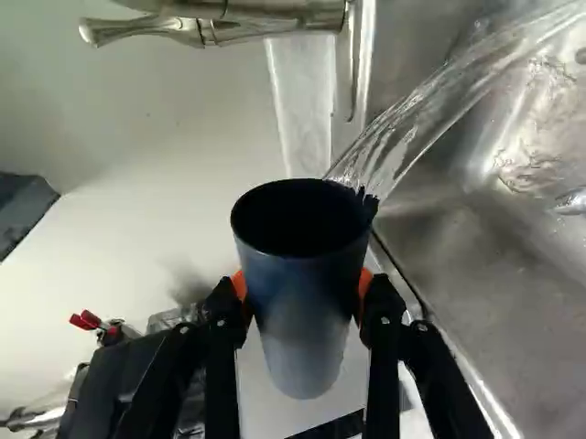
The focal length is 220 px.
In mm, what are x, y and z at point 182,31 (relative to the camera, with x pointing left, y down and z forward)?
(122, -202, 221)

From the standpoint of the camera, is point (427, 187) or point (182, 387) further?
point (427, 187)

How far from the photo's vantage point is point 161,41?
30.4 centimetres

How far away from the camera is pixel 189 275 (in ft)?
2.076

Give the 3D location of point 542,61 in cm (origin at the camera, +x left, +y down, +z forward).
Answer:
(-27.9, -19.1, 23.7)

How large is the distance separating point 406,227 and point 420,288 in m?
0.098

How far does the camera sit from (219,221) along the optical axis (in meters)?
0.535

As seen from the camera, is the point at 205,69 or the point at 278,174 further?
the point at 278,174

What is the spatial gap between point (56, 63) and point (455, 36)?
516 mm

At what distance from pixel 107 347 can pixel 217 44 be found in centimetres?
66.3

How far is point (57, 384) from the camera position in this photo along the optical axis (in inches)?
32.62

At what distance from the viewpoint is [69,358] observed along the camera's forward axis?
765 mm

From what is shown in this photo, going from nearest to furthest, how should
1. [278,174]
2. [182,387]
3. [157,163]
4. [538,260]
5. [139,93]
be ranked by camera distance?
[182,387]
[538,260]
[139,93]
[157,163]
[278,174]

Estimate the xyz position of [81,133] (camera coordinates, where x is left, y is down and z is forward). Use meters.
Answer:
(0.356, -0.153, 0.348)

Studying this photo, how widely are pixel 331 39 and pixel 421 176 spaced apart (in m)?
0.250

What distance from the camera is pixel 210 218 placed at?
0.521m

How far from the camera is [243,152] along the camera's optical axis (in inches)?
17.25

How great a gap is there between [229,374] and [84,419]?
574 millimetres

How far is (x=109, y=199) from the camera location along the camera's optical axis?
1.416 ft

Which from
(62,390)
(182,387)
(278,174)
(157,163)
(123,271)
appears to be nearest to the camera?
(182,387)

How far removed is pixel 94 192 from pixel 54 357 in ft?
2.544

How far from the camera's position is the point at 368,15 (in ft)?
0.733

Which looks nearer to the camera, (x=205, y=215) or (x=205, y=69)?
(x=205, y=69)
